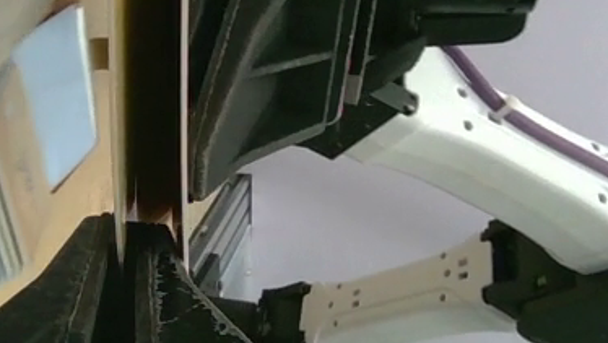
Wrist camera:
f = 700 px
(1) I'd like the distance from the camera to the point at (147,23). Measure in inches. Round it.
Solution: 5 inches.
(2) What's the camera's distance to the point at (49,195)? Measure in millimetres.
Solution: 365 millimetres.
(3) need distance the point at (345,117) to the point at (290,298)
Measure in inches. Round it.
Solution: 14 inches.
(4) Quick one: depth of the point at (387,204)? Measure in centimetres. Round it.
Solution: 96 centimetres.
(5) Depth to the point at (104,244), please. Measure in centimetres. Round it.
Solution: 12 centimetres.
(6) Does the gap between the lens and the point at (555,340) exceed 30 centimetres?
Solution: Yes.
